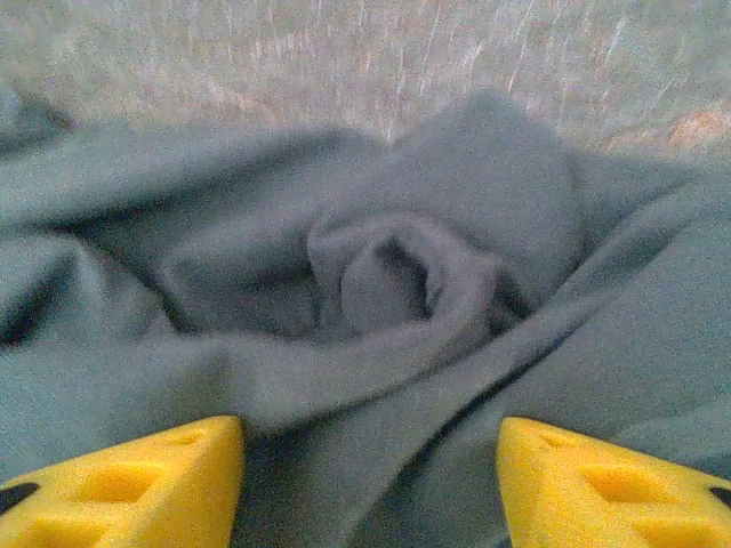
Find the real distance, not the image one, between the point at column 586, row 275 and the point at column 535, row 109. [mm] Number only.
84
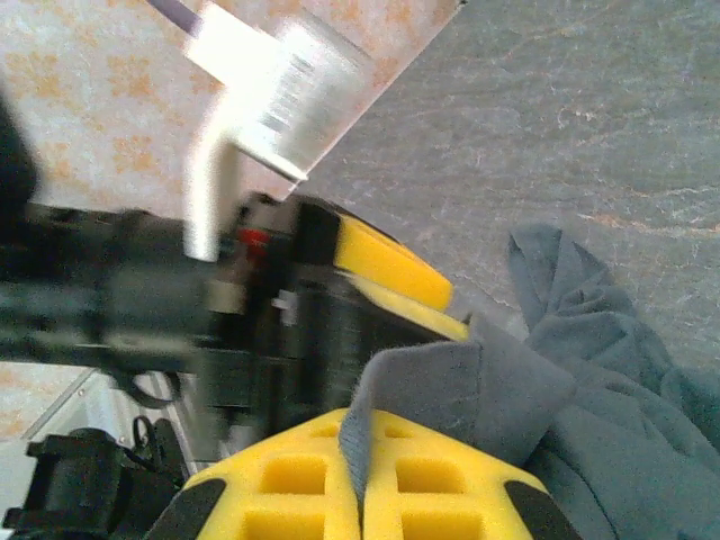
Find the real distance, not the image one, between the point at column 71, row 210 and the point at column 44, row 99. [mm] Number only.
451
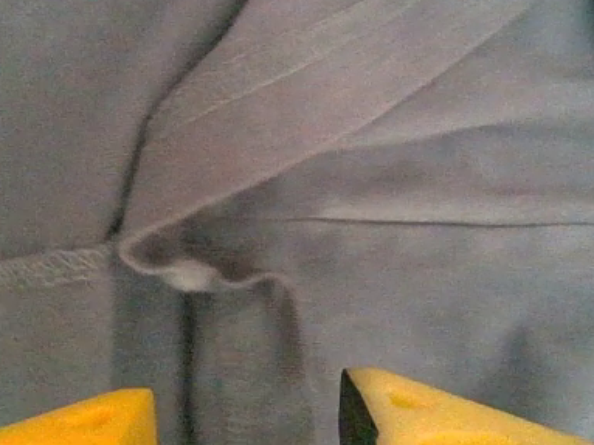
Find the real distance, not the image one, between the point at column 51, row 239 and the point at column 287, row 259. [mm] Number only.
56
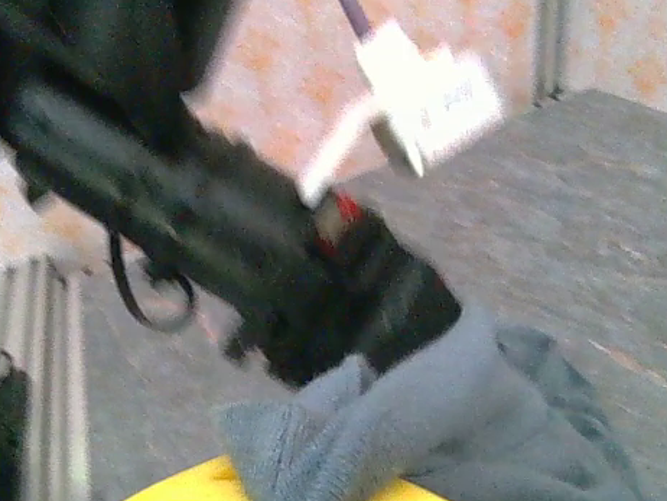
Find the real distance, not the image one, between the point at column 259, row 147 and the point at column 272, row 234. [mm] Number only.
556
